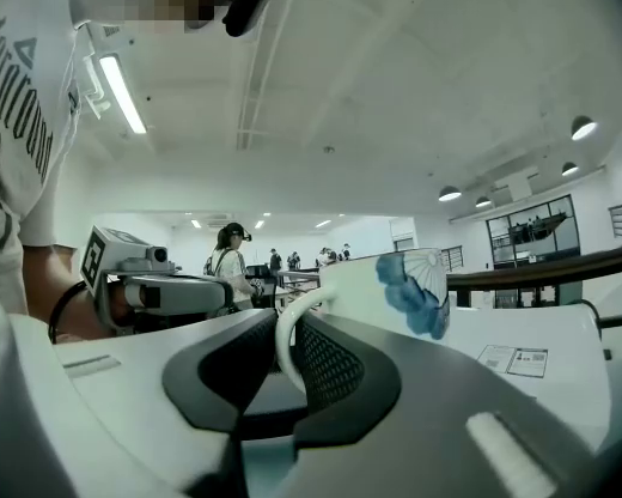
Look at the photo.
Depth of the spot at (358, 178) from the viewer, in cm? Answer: Maybe 404.9cm.
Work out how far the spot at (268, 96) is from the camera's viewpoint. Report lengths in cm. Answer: Looks like 207.4cm.
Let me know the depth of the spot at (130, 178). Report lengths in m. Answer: The camera is 2.263m from the spot at (130, 178).
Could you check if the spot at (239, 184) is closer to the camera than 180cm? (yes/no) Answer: no
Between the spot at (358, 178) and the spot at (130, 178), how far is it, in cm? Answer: ~485.7cm
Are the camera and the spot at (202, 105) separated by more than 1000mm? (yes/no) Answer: yes
